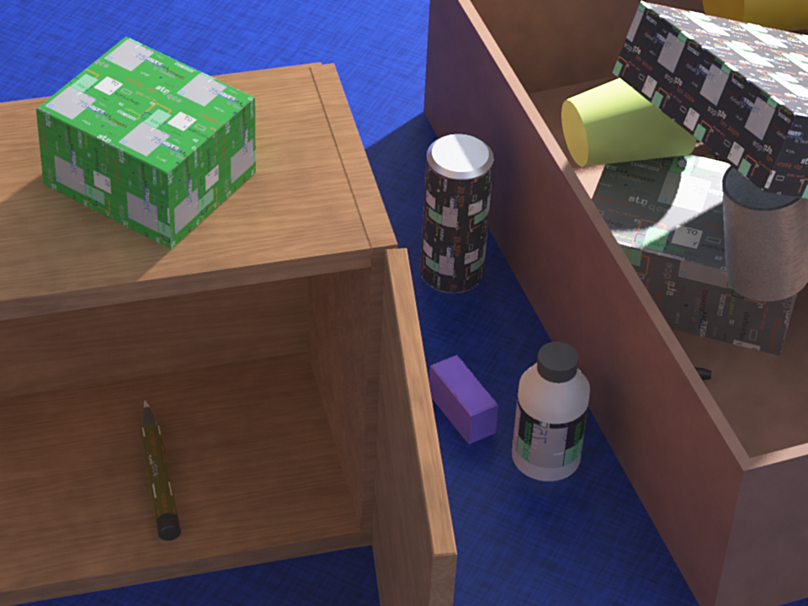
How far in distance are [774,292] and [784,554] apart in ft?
0.765

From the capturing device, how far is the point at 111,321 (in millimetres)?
1746

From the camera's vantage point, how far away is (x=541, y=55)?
2.051 metres

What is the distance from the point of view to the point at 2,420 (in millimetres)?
1759

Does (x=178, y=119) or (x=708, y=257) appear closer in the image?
(x=178, y=119)

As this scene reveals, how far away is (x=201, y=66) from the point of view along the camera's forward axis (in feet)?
6.871

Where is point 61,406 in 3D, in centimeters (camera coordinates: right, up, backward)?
(-26.4, -8.0, -177.1)

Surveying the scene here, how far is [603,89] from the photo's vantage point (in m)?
1.866

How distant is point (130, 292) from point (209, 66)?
0.663m

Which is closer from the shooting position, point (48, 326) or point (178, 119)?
point (178, 119)

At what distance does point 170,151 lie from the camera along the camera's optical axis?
1449 mm

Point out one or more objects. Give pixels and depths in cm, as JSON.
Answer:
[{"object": "box", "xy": [147, 141], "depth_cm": 145.5}, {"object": "cup", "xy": [619, 127], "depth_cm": 185.0}]

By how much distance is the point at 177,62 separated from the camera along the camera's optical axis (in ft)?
4.960

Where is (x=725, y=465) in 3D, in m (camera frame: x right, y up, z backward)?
(0.220, -0.111, -1.576)

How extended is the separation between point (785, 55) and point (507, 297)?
305 millimetres

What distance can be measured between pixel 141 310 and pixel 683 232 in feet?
1.433

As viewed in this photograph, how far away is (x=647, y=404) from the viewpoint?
1691 mm

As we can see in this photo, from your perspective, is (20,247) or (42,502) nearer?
(20,247)
